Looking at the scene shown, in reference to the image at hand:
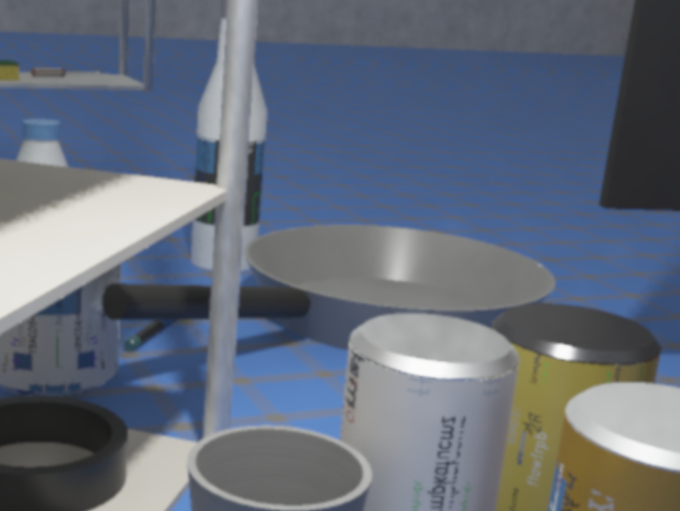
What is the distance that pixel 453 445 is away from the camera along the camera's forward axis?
39.0cm

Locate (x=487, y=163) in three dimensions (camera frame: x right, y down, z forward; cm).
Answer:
(22.0, -13.6, 160.0)

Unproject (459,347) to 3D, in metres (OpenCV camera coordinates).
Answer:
(0.046, 0.035, 0.404)

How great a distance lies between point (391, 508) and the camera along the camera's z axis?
398 mm

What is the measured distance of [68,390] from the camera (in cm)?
61.2

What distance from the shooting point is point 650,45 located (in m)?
0.635

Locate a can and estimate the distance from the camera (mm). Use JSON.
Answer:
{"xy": [424, 471], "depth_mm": 392}

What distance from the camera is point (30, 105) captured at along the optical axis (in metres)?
1.827

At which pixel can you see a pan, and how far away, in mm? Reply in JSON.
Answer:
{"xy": [353, 275], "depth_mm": 917}

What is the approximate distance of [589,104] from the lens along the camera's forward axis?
2.577 m

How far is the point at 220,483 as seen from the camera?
0.397 meters

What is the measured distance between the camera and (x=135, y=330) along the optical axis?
2.444 ft
